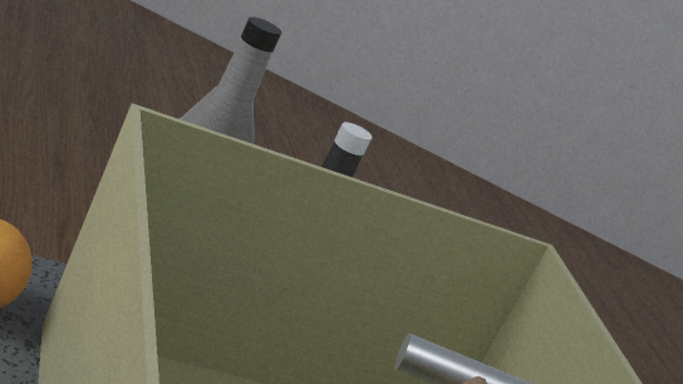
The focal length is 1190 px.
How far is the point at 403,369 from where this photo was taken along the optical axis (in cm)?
80.1

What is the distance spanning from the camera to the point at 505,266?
1.073 metres

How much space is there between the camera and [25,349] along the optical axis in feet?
3.230

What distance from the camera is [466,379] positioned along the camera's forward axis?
80.0 centimetres

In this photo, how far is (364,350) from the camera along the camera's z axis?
1.089m

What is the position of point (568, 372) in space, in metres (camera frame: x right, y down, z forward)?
(0.189, 0.150, 0.979)

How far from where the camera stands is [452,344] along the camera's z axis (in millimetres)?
1103

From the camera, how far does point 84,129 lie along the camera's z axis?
2.928 m

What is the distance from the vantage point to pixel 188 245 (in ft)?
3.299

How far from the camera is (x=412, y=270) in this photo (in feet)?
3.467
